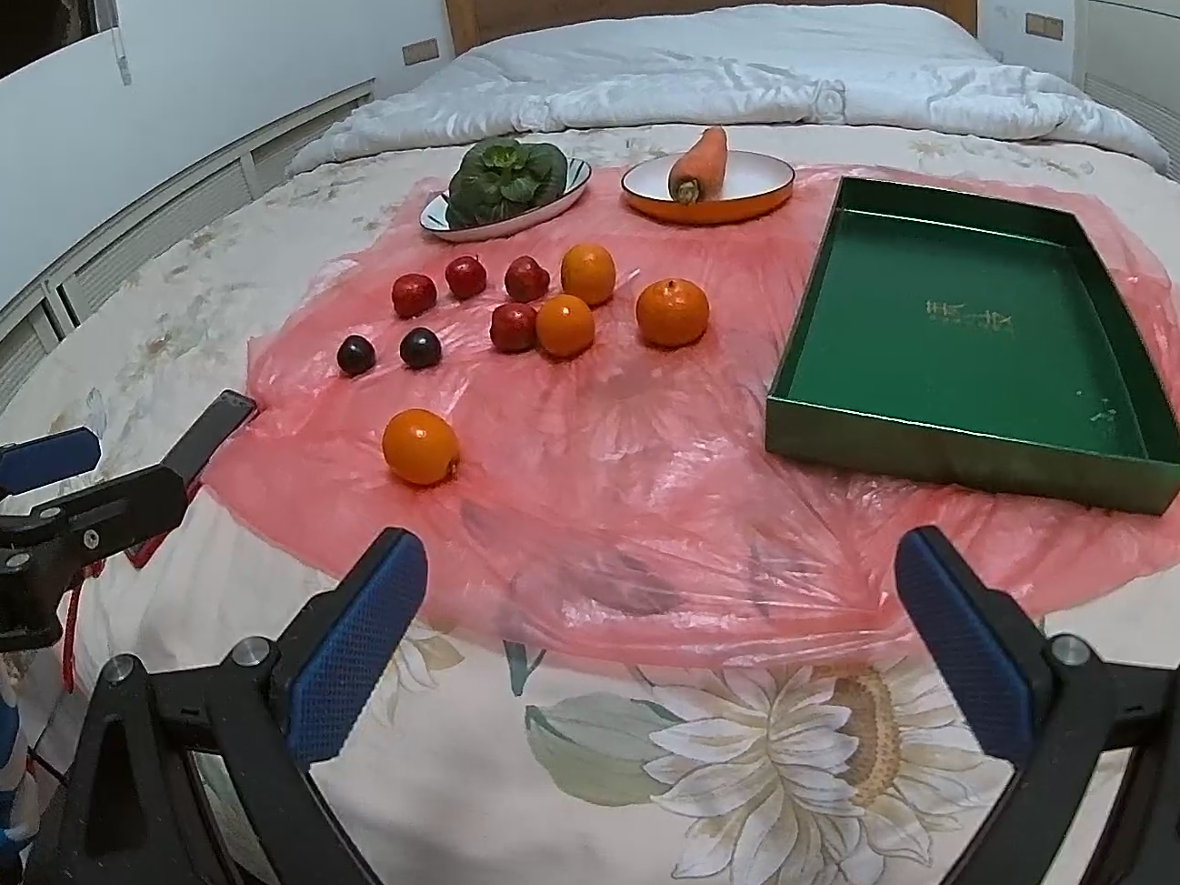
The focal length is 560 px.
Given a maximum jaw aperture of 100 millimetres, is the orange at (669, 306) too wide to be grasped between the jaws?
=> Nope
what move in the camera's directions, left/right, up/down and forward/back, gets the carrot at (695, 178) to where the green tray at (967, 343) is?
=> Right: 159 millimetres, then down: 153 millimetres, then back: 168 millimetres
For a robot that picked up the green tray at (967, 343), which way would it carry it to reach the orange at (669, 306), left or right in the frame?
=> Left
